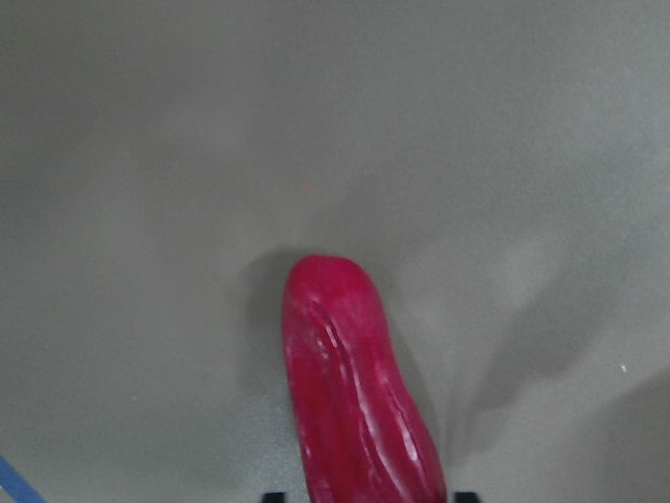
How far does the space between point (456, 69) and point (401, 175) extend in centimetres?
3.3

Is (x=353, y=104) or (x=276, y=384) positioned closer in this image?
(x=353, y=104)

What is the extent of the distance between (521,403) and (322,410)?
0.071 metres

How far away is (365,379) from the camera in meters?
0.139

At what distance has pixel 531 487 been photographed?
0.572 ft

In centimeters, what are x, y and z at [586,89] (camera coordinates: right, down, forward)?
(7.1, -4.7, 13.8)

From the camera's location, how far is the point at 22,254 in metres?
0.166

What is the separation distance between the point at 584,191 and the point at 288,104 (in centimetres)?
9.2

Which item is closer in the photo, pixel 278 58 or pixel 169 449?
pixel 278 58

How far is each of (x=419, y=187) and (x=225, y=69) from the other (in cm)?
6.7

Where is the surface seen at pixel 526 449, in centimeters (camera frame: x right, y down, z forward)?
(6.7, 6.8, 17.1)

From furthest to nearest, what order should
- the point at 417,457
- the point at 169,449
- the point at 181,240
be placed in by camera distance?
1. the point at 169,449
2. the point at 181,240
3. the point at 417,457

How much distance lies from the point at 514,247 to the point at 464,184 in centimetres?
2.6

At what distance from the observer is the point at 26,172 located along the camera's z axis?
15.9 centimetres

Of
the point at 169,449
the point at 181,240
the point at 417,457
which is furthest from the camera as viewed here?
the point at 169,449

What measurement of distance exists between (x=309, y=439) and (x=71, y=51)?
136 millimetres

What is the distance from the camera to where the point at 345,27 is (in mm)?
137

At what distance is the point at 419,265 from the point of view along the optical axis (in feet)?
0.507

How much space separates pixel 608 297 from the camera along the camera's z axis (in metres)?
0.154

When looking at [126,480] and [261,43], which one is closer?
[261,43]

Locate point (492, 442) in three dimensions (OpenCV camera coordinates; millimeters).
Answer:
(55, 66, 171)

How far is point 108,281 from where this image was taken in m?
0.166

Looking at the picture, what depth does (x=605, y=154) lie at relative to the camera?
0.143 metres
